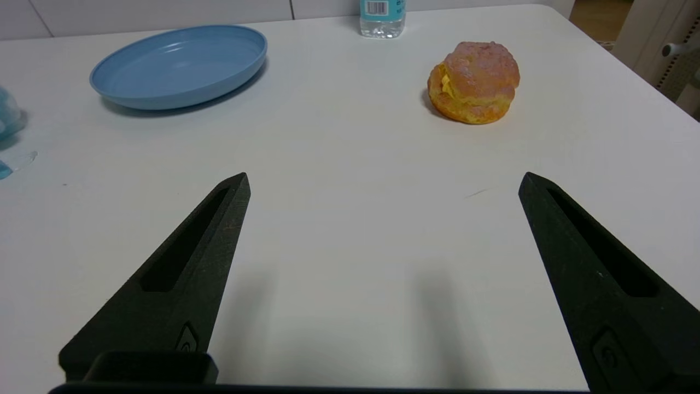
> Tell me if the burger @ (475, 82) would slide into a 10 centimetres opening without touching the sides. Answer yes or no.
Yes.
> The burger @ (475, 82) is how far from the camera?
Depth: 29.8 centimetres.
